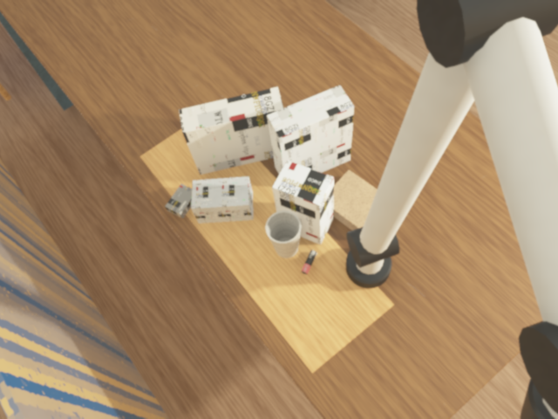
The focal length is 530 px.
Distance (the point at (261, 338), the box at (313, 131)) (cm): 41.1
sensor-to-point at (346, 151) distance (cm): 113.8
distance camera to the point at (261, 338) (cm): 101.4
the box at (313, 131) range from camera (cm): 101.9
farther from lens, the point at (496, 407) or the point at (554, 42): point at (554, 42)
distance from the point at (462, 107) to the point at (227, 191) (cm): 68.0
the point at (330, 216) or the point at (462, 107) farther away: point at (330, 216)
